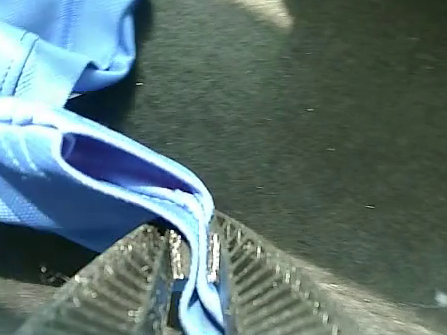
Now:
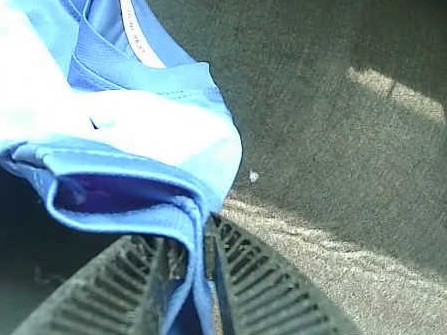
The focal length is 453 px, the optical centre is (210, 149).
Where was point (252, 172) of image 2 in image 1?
[441, 294]
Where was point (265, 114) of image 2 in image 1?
out of view
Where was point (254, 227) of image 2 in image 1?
out of view
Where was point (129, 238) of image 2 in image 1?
on the gripper
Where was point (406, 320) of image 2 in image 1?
out of view
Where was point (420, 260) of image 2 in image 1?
out of view
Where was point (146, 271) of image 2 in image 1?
on the gripper
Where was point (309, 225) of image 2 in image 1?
out of view
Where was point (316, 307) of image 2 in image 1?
on the gripper
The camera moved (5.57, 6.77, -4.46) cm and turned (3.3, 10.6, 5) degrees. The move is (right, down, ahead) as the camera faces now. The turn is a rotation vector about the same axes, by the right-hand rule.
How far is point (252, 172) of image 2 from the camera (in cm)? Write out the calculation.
Same point in image 1: (441, 294)
Lens distortion: small
With the camera's turn undone = (441, 294) rotated by (-3.3, -10.6, -5) degrees = (358, 295)
Shift in y = 295 - 172 = 123 px
Pixels from centre = 295 - 149 = 146 px
Depth = (focal length × move down - pixels from centre × move ahead) / shift = (453 × 6.77 - 146 × (-4.46)) / 123 = (3066.81 - (-651.16)) / 123 = 3717.97 / 123 = 30.2 cm
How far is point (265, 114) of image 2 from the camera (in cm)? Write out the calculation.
Same point in image 1: out of view, so can't triangulate
Depth ≈ 31.1 cm
